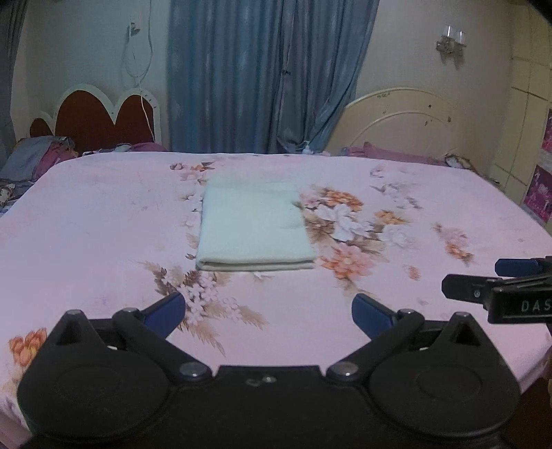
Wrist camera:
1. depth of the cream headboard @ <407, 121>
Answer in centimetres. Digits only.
180.4
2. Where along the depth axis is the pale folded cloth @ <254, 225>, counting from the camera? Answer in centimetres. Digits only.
47.9
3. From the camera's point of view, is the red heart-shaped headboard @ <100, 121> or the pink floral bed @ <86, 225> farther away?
red heart-shaped headboard
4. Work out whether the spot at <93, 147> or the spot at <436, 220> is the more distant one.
spot at <93, 147>
